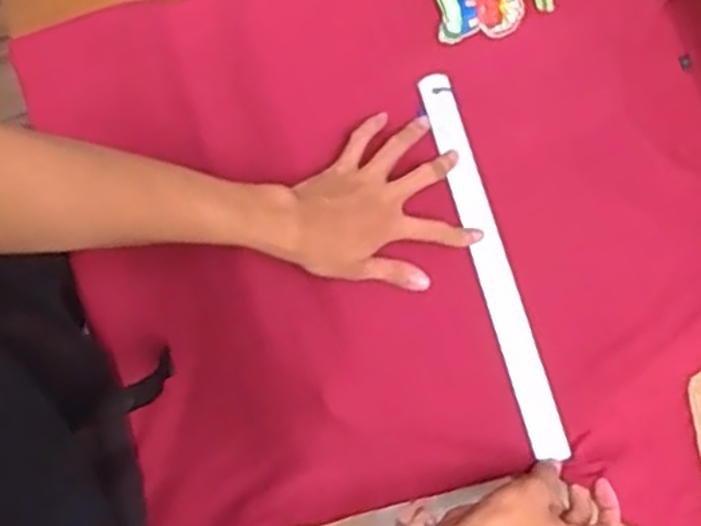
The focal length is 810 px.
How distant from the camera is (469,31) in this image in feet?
2.27

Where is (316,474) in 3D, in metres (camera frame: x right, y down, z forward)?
(-0.028, 0.178, 0.685)

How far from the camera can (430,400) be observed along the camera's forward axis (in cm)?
66.3

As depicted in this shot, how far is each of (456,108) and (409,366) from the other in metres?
0.22

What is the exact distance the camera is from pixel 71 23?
30.34 inches

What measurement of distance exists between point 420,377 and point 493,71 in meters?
0.27

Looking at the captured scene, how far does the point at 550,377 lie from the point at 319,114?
295 millimetres

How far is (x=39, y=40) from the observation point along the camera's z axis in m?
0.77

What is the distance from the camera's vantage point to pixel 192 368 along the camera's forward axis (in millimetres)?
718

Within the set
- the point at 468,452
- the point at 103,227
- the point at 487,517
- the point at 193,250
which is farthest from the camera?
the point at 193,250

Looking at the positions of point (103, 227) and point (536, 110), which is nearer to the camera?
point (103, 227)

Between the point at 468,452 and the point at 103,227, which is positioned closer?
the point at 103,227

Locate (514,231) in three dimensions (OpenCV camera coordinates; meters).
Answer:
(0.136, -0.026, 0.674)

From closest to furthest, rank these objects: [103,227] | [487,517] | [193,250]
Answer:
[103,227]
[487,517]
[193,250]

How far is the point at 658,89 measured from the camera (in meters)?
0.69

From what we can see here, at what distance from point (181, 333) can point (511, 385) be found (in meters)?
0.29

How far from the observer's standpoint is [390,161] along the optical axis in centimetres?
64.9

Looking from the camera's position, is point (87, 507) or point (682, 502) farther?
point (682, 502)

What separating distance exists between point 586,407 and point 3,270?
1.507ft

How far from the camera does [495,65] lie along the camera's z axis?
69.2 centimetres

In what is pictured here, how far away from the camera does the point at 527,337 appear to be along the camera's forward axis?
0.66 m

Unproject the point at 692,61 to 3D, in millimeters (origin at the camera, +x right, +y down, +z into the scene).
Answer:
(290, -171, 688)

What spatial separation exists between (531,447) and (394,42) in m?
0.36
